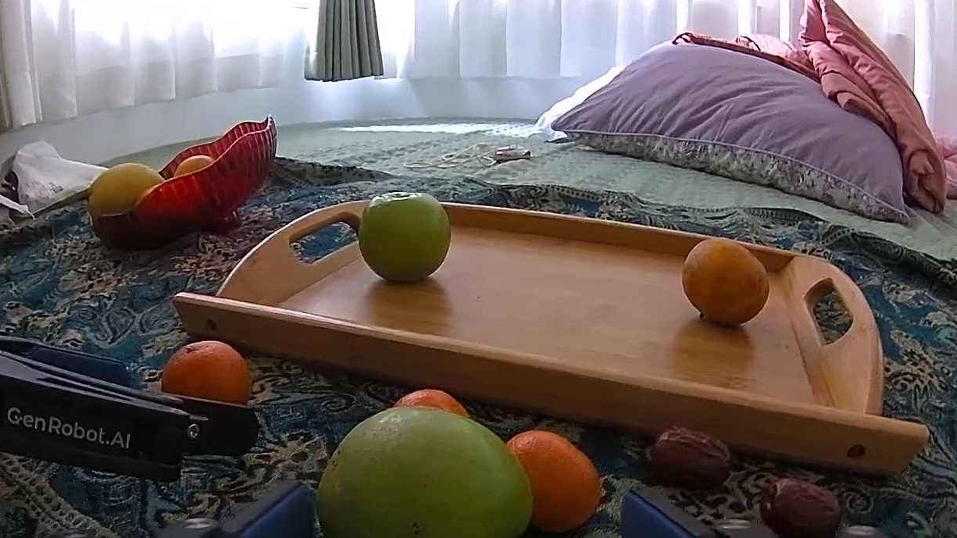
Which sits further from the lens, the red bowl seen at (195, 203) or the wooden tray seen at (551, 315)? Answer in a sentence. For the wooden tray seen at (551, 315) versus the red bowl seen at (195, 203), the deeper object is the red bowl.
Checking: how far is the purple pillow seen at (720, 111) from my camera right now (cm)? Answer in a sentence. The camera sees the purple pillow seen at (720, 111) at a depth of 86.7 cm.
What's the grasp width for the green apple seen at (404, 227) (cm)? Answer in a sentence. To fit around the green apple seen at (404, 227), the fingers should spread 5.5 cm.
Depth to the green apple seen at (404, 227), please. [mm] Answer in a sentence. The distance between the lens and the green apple seen at (404, 227) is 336 mm.
